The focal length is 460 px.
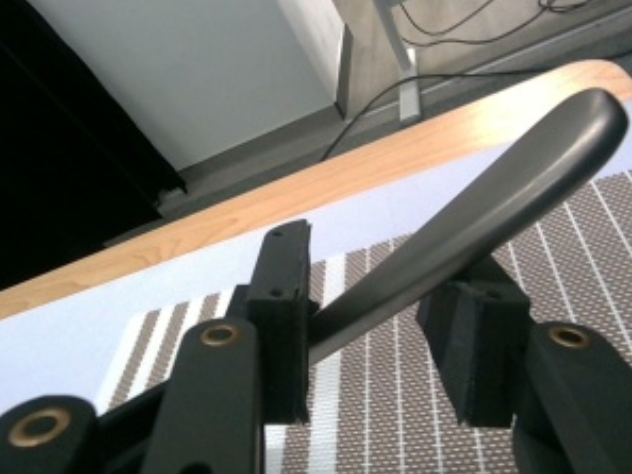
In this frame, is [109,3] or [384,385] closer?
[384,385]

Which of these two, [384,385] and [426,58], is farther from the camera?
[426,58]

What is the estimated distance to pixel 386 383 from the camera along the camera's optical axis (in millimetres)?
176

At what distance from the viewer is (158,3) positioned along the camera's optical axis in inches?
60.18

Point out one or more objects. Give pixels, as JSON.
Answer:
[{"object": "knife", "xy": [473, 230]}]

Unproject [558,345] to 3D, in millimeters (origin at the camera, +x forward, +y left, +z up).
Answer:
(69, -37, -16)

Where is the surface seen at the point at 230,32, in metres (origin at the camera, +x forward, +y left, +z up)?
(1.582, 0.290, 0.700)

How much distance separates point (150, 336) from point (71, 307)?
116mm

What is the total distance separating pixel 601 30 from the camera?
52.31 inches

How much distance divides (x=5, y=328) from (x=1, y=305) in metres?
0.107

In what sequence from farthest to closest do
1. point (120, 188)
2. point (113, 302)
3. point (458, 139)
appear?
1. point (120, 188)
2. point (113, 302)
3. point (458, 139)

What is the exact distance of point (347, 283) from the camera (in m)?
0.223

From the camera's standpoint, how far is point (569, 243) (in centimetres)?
17.9

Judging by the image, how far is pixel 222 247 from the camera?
301 millimetres

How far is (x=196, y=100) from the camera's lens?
1764 millimetres

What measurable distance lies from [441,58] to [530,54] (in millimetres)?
342

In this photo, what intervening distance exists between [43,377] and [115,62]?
1646mm

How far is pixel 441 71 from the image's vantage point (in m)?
1.613
